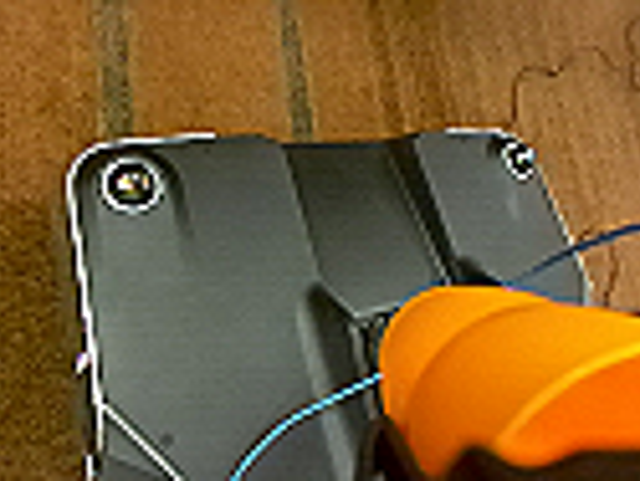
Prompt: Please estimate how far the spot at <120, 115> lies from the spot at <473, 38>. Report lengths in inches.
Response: 34.1 inches.

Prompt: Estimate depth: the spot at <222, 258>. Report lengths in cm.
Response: 47.6 centimetres.

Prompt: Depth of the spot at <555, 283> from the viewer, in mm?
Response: 676 millimetres.

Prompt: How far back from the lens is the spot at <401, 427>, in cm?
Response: 13.9 centimetres.

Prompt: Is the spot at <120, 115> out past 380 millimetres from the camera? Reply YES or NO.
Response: YES.

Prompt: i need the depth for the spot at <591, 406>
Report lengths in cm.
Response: 14.6 centimetres.

